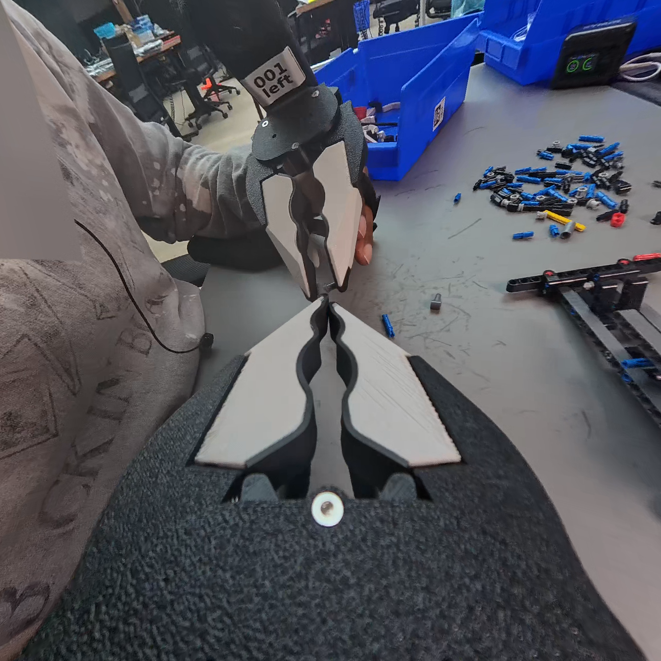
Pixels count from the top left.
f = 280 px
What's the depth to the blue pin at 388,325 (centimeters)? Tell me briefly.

Maybe 23.6 cm.

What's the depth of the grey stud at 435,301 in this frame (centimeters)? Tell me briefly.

23.6 cm or so.

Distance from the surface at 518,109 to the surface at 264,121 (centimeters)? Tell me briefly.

About 42.5 cm.

